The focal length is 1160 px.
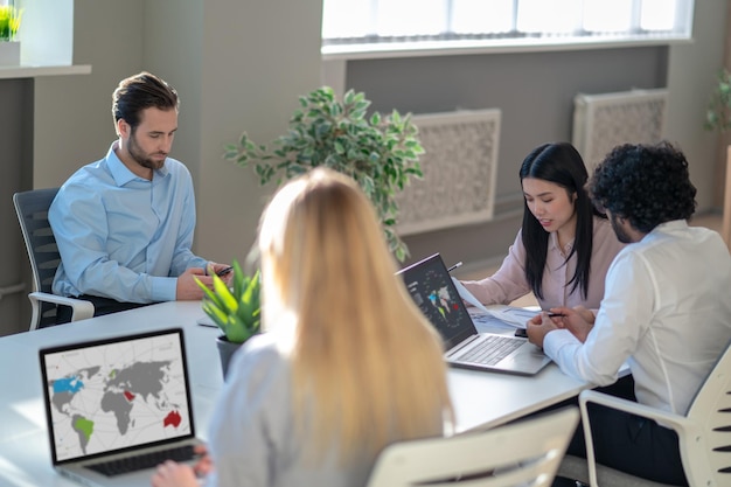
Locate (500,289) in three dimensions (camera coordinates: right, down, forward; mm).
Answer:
(397, 134, 3408)

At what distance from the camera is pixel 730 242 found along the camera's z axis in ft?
17.0

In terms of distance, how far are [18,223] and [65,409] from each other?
7.76 ft

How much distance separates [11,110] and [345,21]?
6.40ft

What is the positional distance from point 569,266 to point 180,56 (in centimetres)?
197

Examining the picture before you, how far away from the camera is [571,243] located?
3.35 metres

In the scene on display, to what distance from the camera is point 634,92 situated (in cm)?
744

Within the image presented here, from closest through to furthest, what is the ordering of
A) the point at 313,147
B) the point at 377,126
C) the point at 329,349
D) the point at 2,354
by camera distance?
the point at 329,349, the point at 2,354, the point at 313,147, the point at 377,126

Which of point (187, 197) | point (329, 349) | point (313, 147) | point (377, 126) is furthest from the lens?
point (377, 126)

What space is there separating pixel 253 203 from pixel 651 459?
2.59 meters

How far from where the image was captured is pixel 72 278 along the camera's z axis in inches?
131

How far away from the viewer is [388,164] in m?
4.73

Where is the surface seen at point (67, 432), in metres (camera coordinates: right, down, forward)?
(-0.54, 0.34, 2.08)

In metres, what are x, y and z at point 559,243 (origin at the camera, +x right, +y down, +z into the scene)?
(0.57, 0.00, 3.38)

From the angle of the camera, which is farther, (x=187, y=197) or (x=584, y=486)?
(x=187, y=197)

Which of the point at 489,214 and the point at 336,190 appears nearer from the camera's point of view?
the point at 336,190

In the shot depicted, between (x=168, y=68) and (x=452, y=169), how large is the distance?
1.97 meters

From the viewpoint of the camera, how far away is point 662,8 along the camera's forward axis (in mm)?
7844

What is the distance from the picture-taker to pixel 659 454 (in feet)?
8.68

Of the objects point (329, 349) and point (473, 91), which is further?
point (473, 91)

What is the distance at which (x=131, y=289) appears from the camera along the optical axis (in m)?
3.30

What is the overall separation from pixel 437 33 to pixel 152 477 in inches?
175

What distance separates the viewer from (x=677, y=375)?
263 cm
